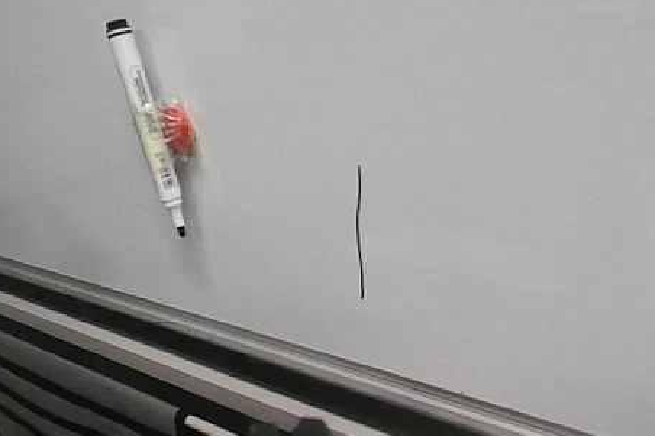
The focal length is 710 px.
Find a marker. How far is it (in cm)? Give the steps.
Pixel: (147, 116)
Opposite edges: (116, 21), (183, 235)
Apparent size = sqrt((183 - 116)^2 + (235 - 21)^2) = 224 px
Actual size ≈ 13.6 cm
Depth = focal length * actual size / apparent size = 710 * 13.6 / 224 = 43.1 cm
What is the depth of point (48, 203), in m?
0.596
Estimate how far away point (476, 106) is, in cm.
31.7
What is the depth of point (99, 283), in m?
0.594
